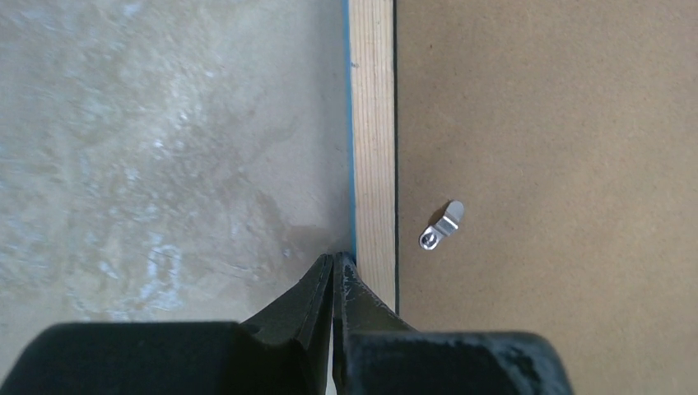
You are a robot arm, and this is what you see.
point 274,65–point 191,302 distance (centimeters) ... 10.3
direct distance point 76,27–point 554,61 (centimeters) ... 17.6
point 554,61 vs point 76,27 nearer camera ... point 76,27
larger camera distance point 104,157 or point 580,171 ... point 580,171
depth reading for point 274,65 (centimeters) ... 12.9
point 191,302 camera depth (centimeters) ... 15.0
